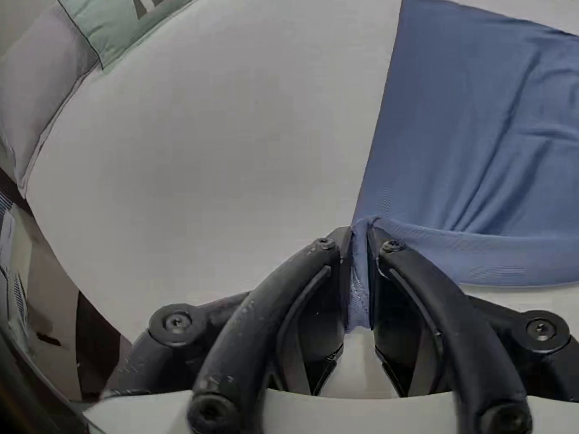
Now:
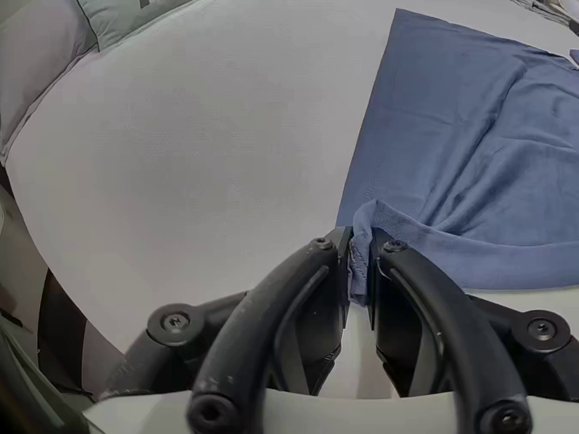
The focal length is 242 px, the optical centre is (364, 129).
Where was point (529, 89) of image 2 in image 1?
[546, 76]
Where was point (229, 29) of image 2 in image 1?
[232, 32]
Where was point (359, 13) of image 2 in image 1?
[365, 1]
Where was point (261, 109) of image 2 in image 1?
[272, 124]
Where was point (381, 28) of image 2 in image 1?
[389, 17]
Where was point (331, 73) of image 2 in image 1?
[341, 76]
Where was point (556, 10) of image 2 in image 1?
out of view
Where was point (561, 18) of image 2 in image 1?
out of view
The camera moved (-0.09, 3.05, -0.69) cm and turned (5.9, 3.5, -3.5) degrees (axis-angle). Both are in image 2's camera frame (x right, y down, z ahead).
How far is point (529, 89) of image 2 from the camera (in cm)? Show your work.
In image 1: (546, 76)
Lens distortion: too large to triangulate
Depth by eye ≈ 27.2 cm
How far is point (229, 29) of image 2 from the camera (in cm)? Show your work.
In image 1: (232, 32)
Lens distortion: too large to triangulate
Depth by eye ≈ 34.2 cm
